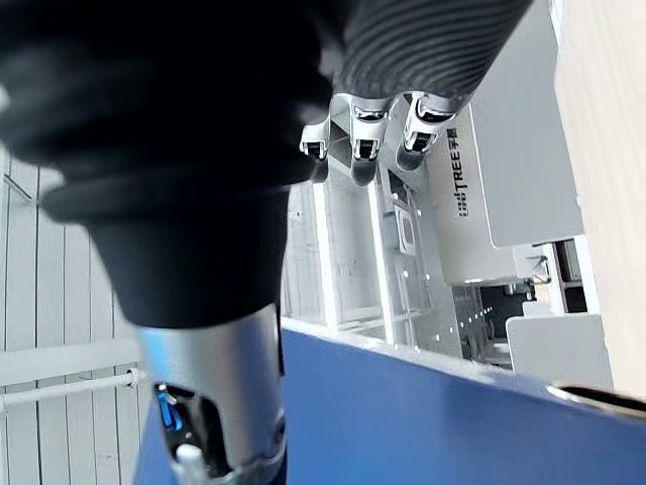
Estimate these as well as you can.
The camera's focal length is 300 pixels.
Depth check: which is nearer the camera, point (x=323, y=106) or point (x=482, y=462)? point (x=323, y=106)
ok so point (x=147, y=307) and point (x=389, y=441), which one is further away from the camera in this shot point (x=389, y=441)
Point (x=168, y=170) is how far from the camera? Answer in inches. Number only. 1.9
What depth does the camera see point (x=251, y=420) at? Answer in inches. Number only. 2.5
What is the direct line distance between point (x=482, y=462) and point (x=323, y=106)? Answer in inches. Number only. 4.6
